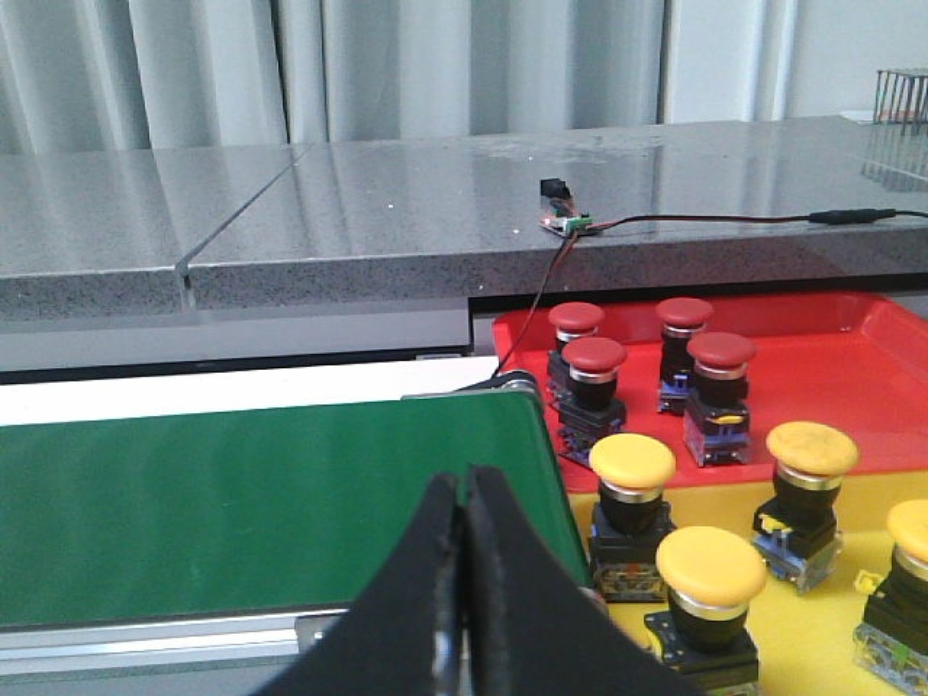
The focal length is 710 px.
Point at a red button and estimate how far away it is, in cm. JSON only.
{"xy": [590, 354], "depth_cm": 42.2}
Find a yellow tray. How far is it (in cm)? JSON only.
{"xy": [804, 634], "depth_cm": 32.3}
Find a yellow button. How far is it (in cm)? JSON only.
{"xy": [706, 564], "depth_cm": 26.1}
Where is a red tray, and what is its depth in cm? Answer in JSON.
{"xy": [843, 355], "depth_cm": 56.4}
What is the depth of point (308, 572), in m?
0.280
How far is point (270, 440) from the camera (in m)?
0.368
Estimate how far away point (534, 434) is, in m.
0.362
